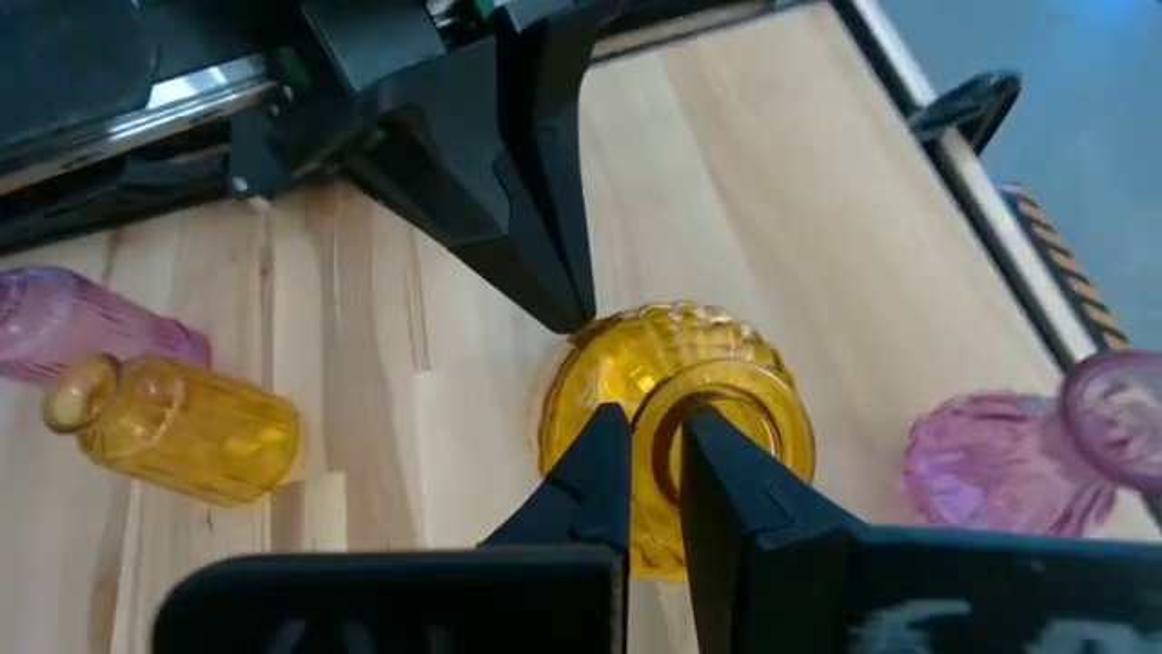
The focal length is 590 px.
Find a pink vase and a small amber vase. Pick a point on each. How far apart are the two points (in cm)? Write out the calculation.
Pink vase: at (69, 320), depth ≈ 28.5 cm
Small amber vase: at (171, 424), depth ≈ 26.2 cm
Difference across the image ≈ 8.2 cm
Depth difference = 28.5 - 26.2 = 2.3 cm
Distance = √(difference across the image² + depth difference²) = √(8.2² + 2.3²) = 8.5 cm
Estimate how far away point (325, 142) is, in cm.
11.2
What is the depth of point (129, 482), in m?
0.359
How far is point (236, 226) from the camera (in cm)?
43.5
